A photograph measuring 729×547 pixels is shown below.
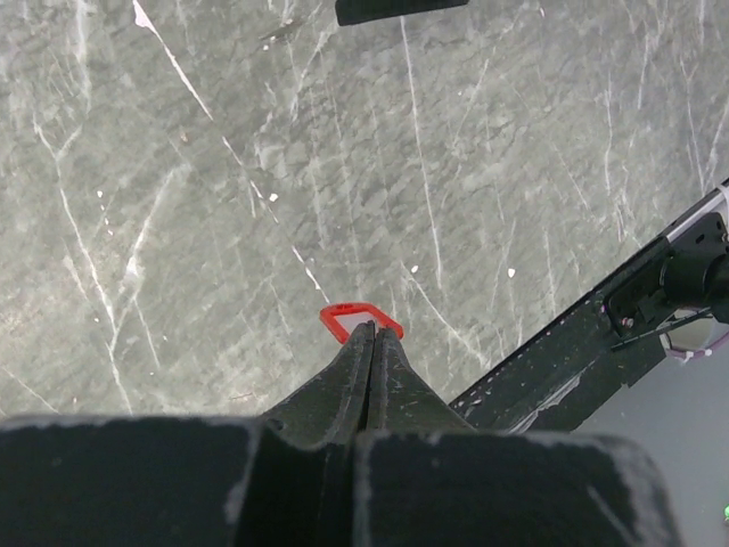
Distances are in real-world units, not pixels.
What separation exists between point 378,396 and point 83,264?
1.193 ft

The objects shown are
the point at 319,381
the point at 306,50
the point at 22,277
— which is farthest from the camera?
the point at 306,50

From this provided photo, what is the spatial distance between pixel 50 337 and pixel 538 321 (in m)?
0.435

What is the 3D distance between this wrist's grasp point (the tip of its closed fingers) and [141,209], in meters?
0.307

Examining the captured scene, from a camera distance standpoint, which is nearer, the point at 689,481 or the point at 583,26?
the point at 583,26

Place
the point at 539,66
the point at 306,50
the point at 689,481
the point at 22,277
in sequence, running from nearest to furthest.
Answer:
the point at 22,277, the point at 306,50, the point at 539,66, the point at 689,481

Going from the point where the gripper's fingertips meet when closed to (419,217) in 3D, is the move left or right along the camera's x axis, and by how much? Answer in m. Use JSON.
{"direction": "right", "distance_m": 0.048}

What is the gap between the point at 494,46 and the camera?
471mm

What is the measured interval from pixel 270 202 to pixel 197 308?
0.105 meters

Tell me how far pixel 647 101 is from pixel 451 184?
268 millimetres

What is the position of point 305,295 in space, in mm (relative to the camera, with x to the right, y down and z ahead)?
(-50, 19, 434)

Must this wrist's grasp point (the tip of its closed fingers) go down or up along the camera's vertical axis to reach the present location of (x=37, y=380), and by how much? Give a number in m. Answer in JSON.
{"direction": "down", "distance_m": 0.061}

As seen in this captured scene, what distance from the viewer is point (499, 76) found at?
474mm

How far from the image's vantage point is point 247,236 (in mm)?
416

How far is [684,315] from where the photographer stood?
1.784 ft

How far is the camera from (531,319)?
50.4 cm

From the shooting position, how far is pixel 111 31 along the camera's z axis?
1.238ft

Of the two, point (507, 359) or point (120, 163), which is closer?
point (120, 163)

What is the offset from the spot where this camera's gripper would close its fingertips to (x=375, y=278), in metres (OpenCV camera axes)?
(0.006, -0.014, 0.302)

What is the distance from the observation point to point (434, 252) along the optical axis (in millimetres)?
466

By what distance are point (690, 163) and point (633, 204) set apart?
0.334ft

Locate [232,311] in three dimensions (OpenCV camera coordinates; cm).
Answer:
(-10.8, 3.2, 41.7)

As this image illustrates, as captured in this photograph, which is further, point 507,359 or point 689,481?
point 689,481

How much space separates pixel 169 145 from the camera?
0.394 m

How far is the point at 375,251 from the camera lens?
0.449 metres

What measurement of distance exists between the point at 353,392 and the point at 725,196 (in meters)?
0.671

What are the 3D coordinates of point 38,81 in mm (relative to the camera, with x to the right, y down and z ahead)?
(-233, -137, 367)
